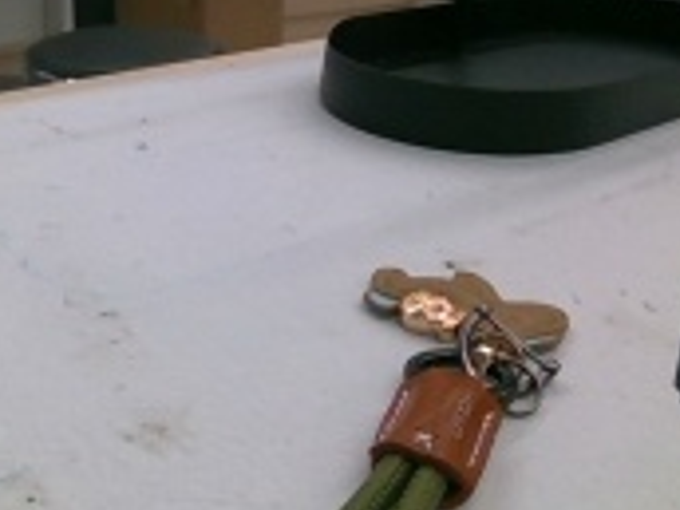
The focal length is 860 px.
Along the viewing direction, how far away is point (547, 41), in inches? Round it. 23in
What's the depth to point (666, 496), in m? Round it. 0.21m
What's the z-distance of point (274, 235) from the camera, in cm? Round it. 31cm
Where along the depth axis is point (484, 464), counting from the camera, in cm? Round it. 20cm
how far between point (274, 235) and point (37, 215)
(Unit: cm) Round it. 9cm
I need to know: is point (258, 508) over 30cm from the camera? No
